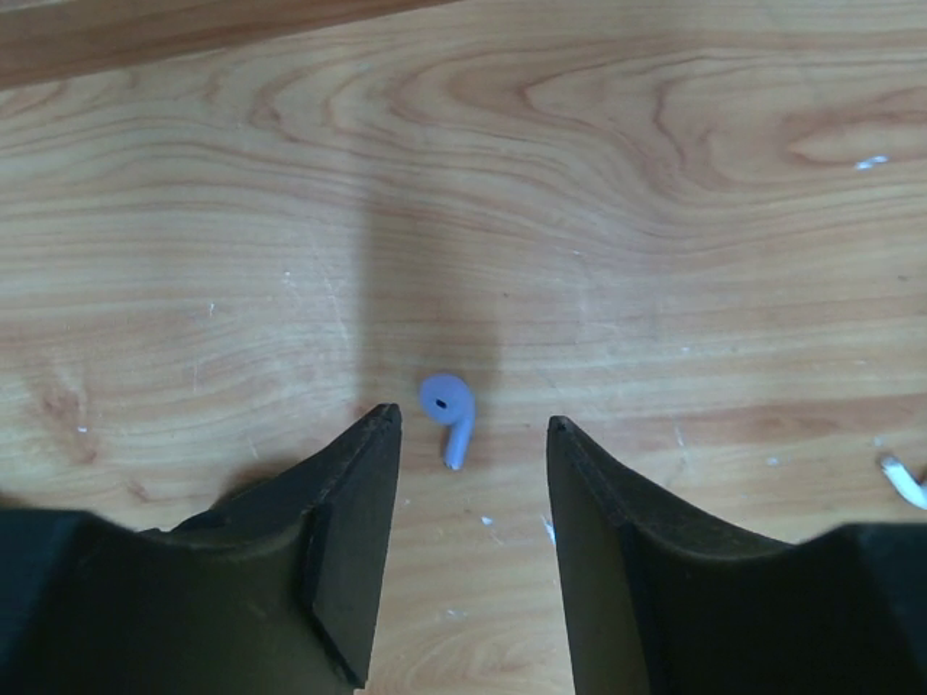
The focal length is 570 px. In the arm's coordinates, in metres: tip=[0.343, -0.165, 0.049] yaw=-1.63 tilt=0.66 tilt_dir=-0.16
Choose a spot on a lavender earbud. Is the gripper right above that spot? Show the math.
Lavender earbud: pixel (449, 401)
Spot straight below the gripper: (463, 391)
Gap right in the image ≈ -0.005 m
Gap up in the image ≈ -0.002 m
Image right, in the arm's axes = (cos(yaw), sin(yaw)) = (cos(-1.63), sin(-1.63)) = (-0.059, -0.998)
Image up, in the arm's axes = (-sin(yaw), cos(yaw)) = (0.998, -0.059)
Move = gap right × image right + gap up × image up = -0.005 × (-0.059, -0.998) + (-0.002) × (0.998, -0.059) = (-0.002, 0.005) m
New position = tip + move = (0.343, -0.165) + (-0.002, 0.005) = (0.341, -0.160) m
Length of the move = √((-0.002)² + 0.005²) = 0.005 m
Lined up (within 0.02 m)? 0.005 < 0.02, so yes
